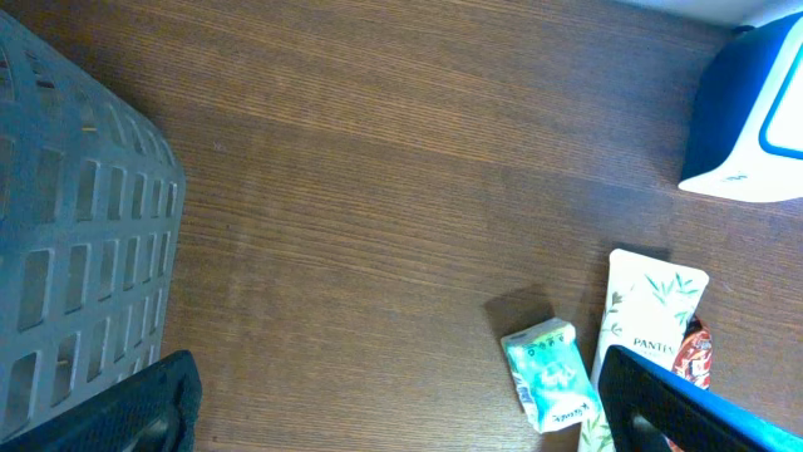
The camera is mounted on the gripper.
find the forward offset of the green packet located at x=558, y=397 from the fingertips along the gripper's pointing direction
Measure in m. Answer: approx. 0.142m
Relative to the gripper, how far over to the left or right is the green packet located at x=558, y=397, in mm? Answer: 115mm right
